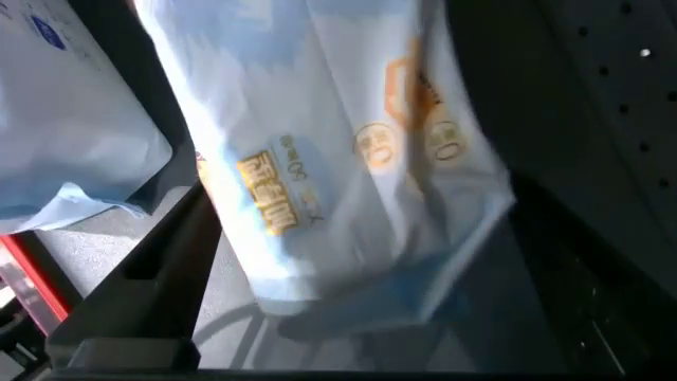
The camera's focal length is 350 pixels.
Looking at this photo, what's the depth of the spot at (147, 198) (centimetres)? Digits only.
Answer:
17
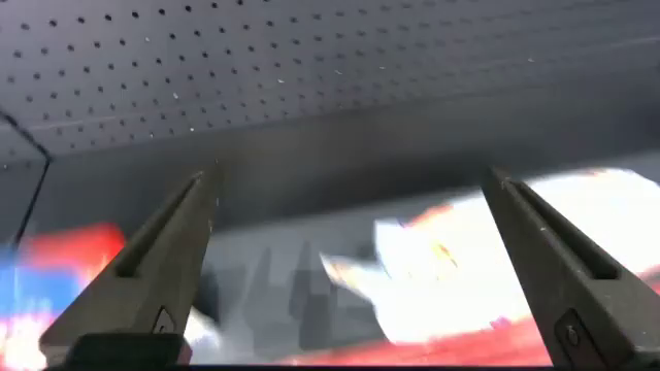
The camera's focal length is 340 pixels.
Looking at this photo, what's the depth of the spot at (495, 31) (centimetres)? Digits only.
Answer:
43
